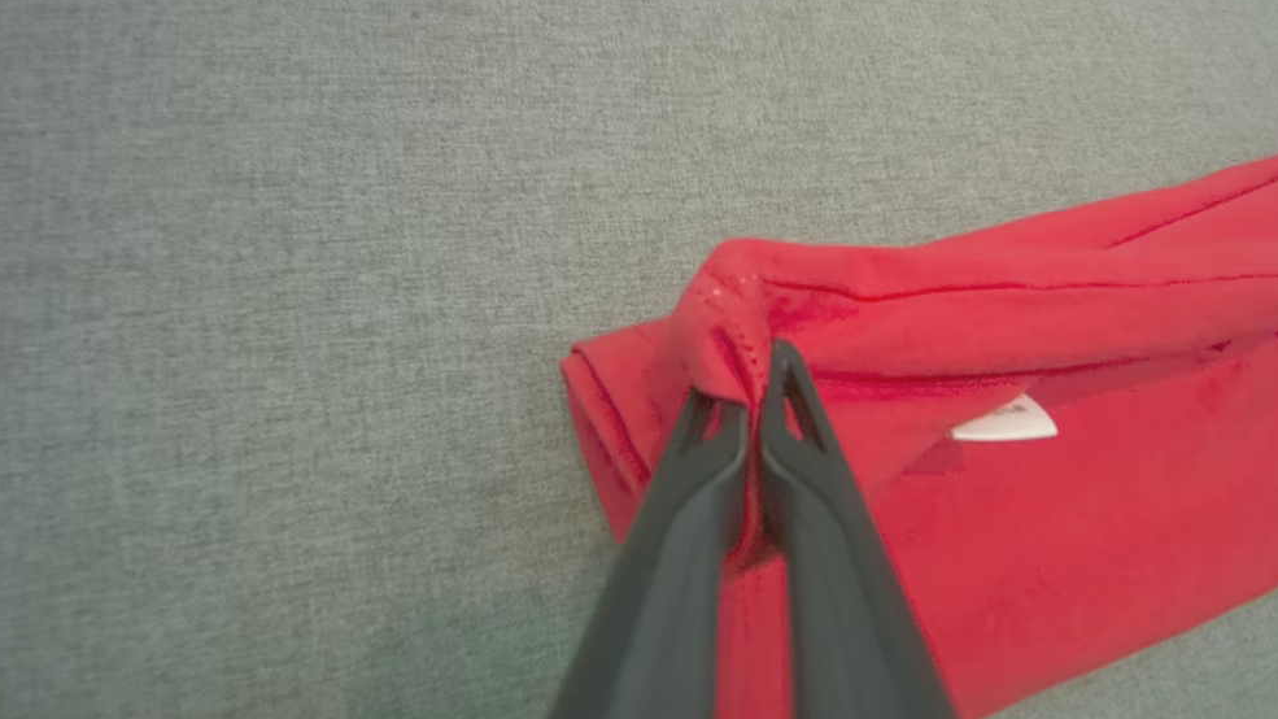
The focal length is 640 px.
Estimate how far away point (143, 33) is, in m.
0.135
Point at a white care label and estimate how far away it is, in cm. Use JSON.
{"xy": [1020, 422], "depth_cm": 17.2}
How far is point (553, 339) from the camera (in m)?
0.142
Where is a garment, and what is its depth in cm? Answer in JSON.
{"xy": [1273, 351], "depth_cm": 21.1}
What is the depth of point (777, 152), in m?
0.173
